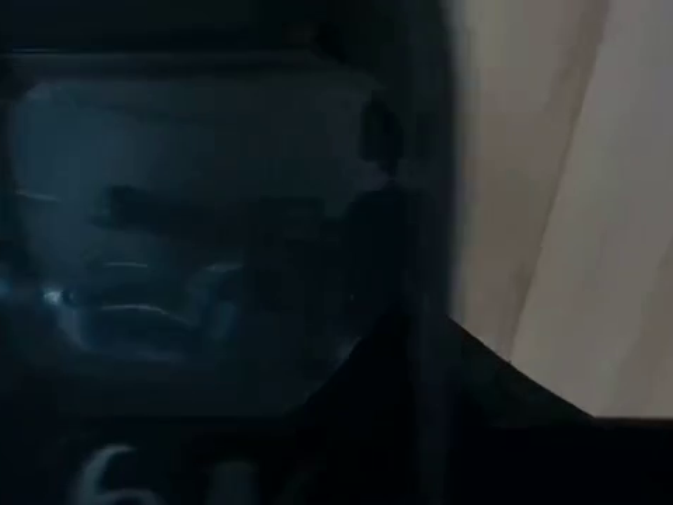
The camera is separated from the surface at [661, 171] by 14.8 centimetres.
The surface at [590, 352] and the surface at [617, 183] are 6.6 centimetres apart.
The estimated depth of the surface at [527, 264] from the camera is 16.2 centimetres.
In this image, the depth of the surface at [58, 157] is roughly 16.3 centimetres.
The picture puts the surface at [446, 215] at a depth of 15.9 centimetres.
Measured from the camera, the surface at [278, 140] is 15.6 centimetres away.
